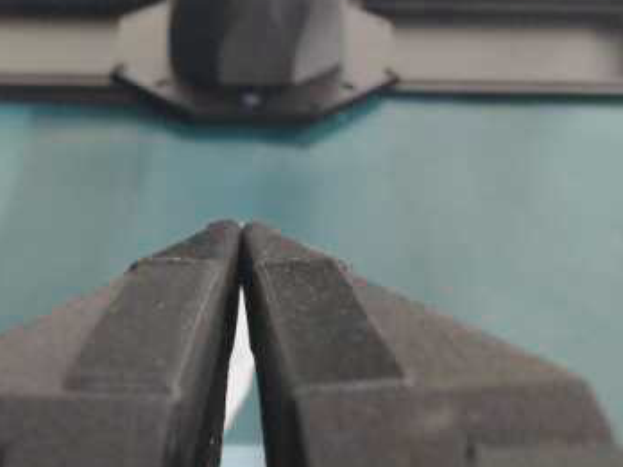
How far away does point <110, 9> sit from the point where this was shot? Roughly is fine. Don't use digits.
Eighty-eight centimetres.

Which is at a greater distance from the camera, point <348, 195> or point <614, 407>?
Point <348, 195>.

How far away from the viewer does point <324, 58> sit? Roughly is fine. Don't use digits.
Seventy-five centimetres.

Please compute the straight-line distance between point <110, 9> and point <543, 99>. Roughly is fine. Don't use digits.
Thirty-four centimetres.

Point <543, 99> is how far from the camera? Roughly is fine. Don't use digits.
Seventy-six centimetres.

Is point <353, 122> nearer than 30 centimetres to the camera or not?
No.

